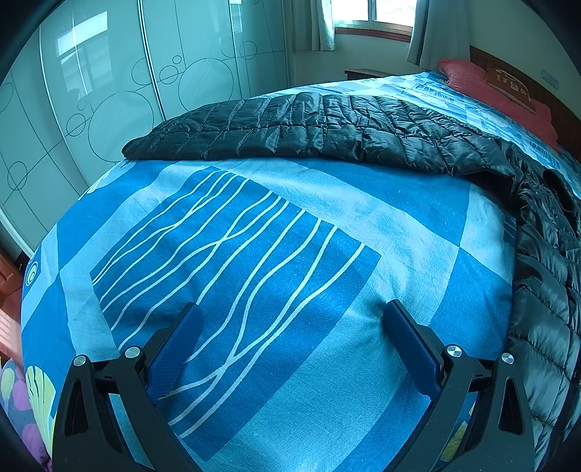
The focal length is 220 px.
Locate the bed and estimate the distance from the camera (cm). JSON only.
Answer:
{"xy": [254, 254], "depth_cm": 12.8}

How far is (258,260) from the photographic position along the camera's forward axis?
125 millimetres

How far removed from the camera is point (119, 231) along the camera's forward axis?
0.147 metres

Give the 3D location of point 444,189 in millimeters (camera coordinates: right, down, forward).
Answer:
(135, -48, 162)

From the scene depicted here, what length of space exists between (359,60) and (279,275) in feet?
7.019

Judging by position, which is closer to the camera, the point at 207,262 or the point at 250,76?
the point at 207,262

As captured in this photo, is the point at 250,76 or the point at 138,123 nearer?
the point at 138,123

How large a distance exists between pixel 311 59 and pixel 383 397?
8.086 ft

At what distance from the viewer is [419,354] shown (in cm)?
7.1

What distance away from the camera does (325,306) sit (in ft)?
0.352

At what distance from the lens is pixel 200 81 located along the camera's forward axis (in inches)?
51.01

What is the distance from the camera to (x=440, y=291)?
0.352ft

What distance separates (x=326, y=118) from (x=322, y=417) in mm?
259

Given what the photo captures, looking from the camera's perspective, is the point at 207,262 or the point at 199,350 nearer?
the point at 199,350

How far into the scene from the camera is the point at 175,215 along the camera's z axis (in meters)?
0.154

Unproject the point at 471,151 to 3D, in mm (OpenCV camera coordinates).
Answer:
(188, -96, 163)

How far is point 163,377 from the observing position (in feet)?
0.207

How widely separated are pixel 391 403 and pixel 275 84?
8.061 feet
